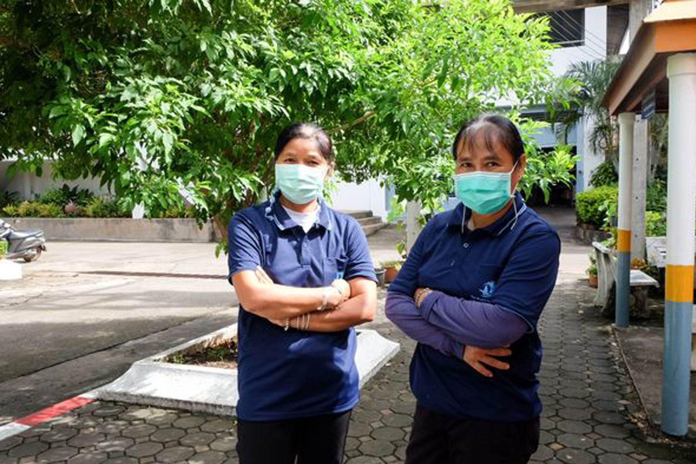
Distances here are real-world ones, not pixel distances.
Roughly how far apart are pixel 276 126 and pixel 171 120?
1319 mm

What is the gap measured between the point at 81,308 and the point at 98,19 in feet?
21.7

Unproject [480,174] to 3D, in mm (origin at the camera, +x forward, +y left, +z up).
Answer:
(2062, -456, 200)

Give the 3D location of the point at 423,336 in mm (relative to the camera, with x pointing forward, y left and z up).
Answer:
(2094, -264, -365)

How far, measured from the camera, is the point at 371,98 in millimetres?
4207

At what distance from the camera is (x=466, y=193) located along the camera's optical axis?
2.08 meters

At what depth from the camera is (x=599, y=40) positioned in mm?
20391

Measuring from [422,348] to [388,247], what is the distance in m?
14.9

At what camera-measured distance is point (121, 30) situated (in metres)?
3.94

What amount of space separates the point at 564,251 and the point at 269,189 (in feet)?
36.9

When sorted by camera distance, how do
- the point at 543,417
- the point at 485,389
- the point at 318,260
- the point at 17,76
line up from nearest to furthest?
the point at 485,389 → the point at 318,260 → the point at 17,76 → the point at 543,417

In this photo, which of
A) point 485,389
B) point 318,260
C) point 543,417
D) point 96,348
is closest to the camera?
point 485,389

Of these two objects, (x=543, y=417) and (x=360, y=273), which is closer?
(x=360, y=273)

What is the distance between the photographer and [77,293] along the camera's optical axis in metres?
10.7

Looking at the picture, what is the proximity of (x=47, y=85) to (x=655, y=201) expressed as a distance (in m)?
12.6

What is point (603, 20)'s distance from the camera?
66.3ft

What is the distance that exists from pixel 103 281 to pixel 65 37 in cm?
940

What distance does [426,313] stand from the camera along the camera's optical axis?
6.78ft

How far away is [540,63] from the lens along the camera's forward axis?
4.49m

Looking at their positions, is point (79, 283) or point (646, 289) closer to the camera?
point (646, 289)

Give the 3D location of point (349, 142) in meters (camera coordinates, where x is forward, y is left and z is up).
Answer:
(5.46, -0.02, 0.82)

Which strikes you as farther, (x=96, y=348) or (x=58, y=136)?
(x=96, y=348)

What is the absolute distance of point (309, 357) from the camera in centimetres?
221
